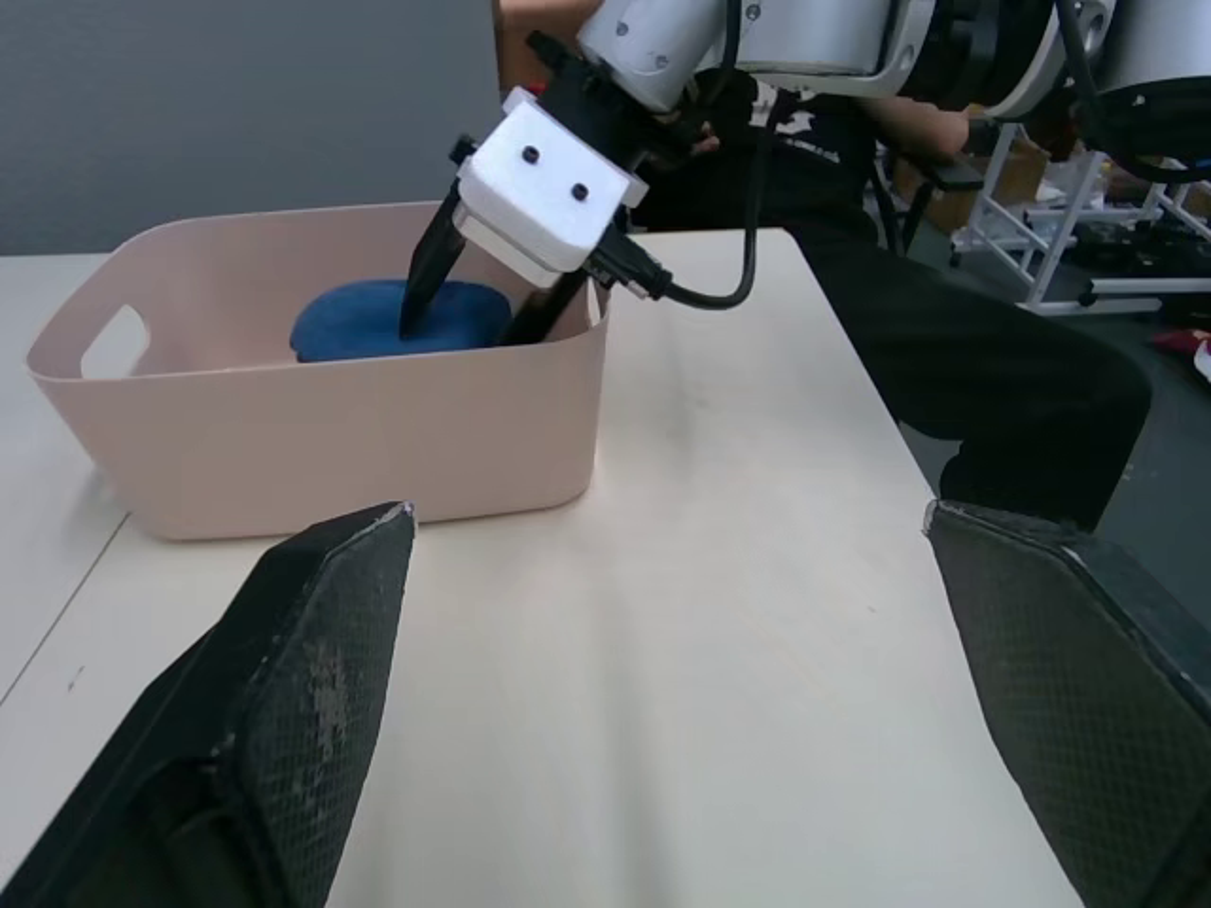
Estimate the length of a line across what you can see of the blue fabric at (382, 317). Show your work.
Actual size: about 9.5 cm
Edge pixels: (296, 325), (507, 307)
Size in pixels = sqrt((507 - 296)^2 + (325 - 307)^2) = 212 px
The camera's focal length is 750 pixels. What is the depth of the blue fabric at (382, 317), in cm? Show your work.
Depth = focal length * actual size / size in pixels = 750 * 9.5 / 212 = 33.6 cm
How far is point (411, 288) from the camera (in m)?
0.312
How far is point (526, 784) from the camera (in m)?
0.254
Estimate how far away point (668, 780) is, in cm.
25.1
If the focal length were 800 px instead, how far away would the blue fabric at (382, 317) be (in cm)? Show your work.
Depth = focal length * actual size / size in pixels = 800 * 9.5 / 212 = 35.8 cm
